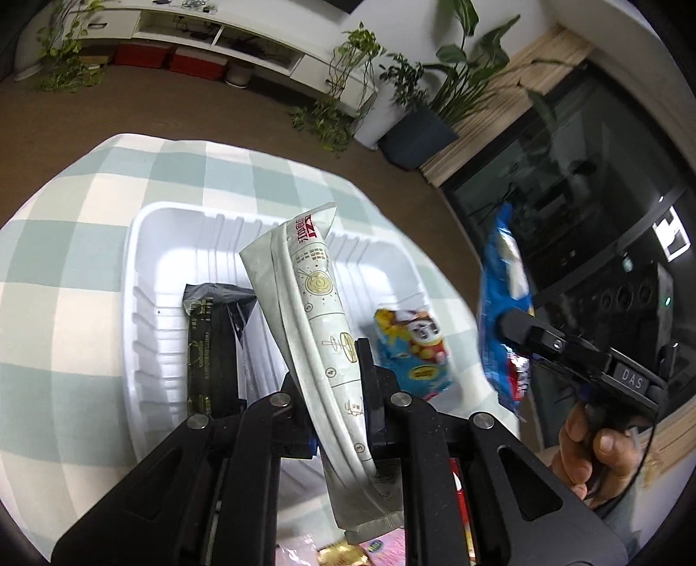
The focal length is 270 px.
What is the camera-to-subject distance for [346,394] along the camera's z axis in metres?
0.08

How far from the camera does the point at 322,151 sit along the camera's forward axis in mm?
1370

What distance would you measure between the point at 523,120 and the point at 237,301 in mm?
2694

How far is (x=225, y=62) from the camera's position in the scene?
104.2 centimetres

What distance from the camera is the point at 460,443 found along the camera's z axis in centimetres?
6.3

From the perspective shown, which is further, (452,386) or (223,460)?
(452,386)

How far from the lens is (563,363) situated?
11.1 cm

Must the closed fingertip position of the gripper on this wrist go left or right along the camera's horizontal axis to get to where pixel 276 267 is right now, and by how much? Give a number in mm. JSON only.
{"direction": "left", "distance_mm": 26}

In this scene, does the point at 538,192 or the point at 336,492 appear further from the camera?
the point at 538,192

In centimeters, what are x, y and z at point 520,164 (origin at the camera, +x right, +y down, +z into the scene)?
(178.9, -114.5, 205.1)

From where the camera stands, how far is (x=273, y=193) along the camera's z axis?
0.951 feet

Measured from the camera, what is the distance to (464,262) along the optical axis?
1.90 metres

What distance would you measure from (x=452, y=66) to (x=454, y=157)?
0.83m

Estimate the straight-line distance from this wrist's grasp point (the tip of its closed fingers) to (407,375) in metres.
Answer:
0.12

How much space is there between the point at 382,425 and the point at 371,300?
8.82 inches

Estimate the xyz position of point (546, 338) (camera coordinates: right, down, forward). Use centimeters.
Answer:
(12.2, 3.5, 12.2)

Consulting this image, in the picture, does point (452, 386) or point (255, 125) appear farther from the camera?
point (255, 125)

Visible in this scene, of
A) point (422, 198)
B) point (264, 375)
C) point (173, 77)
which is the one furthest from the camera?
point (422, 198)

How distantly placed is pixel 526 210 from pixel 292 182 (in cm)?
266.6

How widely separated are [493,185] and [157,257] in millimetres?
2863

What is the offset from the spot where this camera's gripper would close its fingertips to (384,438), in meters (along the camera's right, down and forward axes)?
(0.013, 0.012, -0.061)

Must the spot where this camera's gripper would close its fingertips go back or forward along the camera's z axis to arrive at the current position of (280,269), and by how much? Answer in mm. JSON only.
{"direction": "back", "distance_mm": 22}

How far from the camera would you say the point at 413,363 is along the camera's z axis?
0.750 feet

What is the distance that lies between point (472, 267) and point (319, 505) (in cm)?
214.6

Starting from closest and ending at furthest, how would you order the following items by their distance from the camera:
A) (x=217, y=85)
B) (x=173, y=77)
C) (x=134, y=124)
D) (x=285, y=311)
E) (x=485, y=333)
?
(x=285, y=311) → (x=485, y=333) → (x=134, y=124) → (x=173, y=77) → (x=217, y=85)

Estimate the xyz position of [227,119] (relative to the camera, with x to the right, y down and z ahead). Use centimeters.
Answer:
(-53.4, -75.8, 103.4)

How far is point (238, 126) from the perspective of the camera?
1.05 metres
